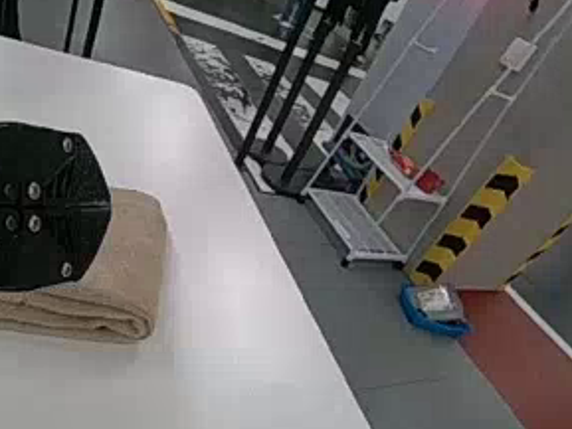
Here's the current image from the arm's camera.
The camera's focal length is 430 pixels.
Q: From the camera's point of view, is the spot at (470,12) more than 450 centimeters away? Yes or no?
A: no
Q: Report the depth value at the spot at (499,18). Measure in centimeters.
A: 208.2 centimeters
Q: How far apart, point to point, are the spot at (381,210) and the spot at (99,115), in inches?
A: 81.7 inches
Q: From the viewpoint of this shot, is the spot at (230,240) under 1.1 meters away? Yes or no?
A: yes
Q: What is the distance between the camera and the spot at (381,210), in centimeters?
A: 256.4 centimeters
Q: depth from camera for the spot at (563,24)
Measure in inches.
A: 73.0 inches
